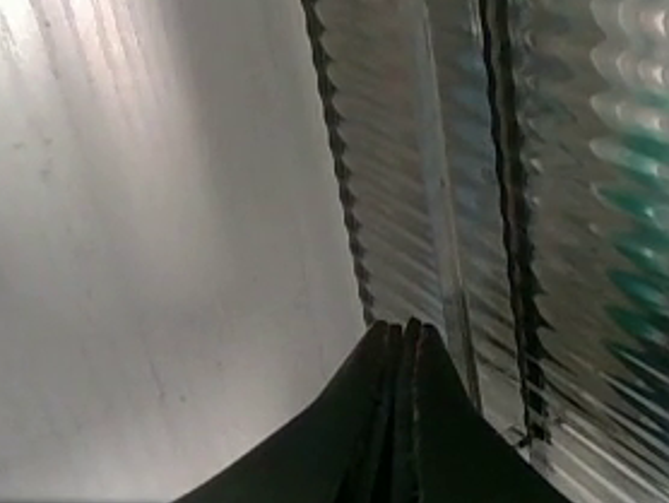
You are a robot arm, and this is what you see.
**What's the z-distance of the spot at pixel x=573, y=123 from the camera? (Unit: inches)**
4.0 in

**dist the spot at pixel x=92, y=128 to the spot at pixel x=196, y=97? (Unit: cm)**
1.7 cm

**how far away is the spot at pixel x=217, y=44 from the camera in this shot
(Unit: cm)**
15.0 cm

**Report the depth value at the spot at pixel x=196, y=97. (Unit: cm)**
15.2 cm

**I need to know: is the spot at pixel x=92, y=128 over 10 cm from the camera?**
yes

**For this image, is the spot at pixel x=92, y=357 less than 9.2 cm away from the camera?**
no

